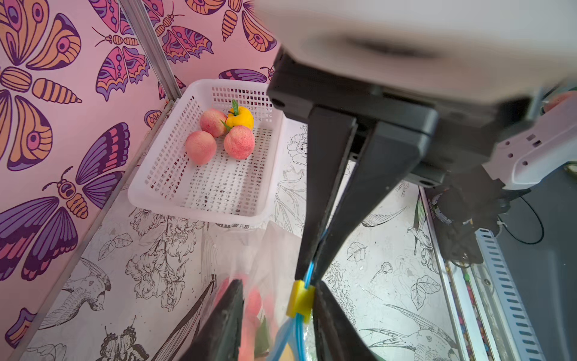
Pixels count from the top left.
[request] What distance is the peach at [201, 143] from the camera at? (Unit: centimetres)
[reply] 46.3 centimeters
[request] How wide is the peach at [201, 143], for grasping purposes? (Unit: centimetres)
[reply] 7.1 centimeters
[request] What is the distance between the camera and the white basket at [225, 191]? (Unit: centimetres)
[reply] 47.7 centimeters
